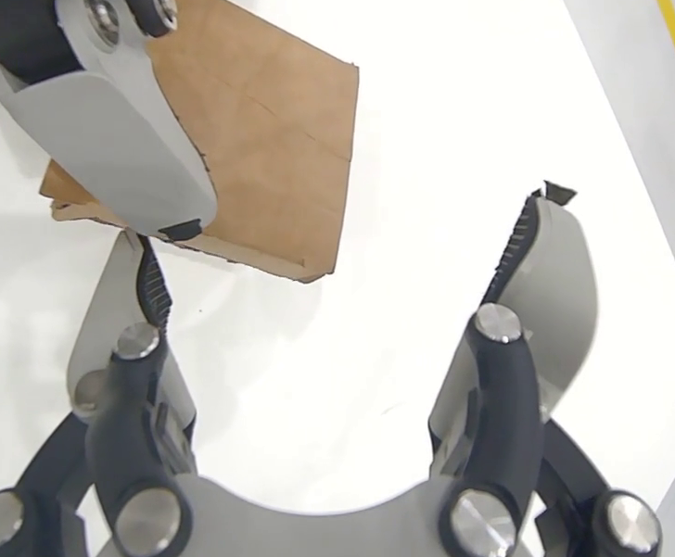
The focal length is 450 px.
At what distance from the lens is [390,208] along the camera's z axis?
0.264 meters

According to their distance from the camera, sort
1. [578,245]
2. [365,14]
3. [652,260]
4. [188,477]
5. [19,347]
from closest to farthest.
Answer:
[188,477] < [578,245] < [19,347] < [365,14] < [652,260]

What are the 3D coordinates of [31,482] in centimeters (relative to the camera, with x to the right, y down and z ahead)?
(-5.7, 3.8, 8.3)

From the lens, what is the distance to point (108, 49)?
6.4cm

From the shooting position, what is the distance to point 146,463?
71 millimetres

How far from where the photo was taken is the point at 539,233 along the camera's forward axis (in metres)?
0.093

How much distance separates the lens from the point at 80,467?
8.7 centimetres

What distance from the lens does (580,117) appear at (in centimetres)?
33.1

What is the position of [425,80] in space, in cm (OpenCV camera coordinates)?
(5.1, -12.0, 26.1)

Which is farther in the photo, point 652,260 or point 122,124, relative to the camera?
point 652,260

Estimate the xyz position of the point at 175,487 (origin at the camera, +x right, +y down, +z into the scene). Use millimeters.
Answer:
(-24, 30, 66)

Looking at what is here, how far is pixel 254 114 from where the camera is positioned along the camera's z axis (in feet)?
0.415

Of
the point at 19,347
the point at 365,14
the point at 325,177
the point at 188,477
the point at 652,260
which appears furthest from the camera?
the point at 652,260

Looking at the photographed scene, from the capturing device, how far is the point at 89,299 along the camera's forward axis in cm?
20.0

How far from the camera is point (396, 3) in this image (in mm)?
244

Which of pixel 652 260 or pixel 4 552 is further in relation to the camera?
pixel 652 260

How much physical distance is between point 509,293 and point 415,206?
0.614 ft

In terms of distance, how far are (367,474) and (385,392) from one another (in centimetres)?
5.1

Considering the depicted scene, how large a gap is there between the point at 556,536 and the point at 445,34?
0.269 meters

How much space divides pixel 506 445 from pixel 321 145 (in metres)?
0.100

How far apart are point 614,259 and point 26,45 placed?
0.422 metres

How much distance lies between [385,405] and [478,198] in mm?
146

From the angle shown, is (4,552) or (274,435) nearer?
(4,552)
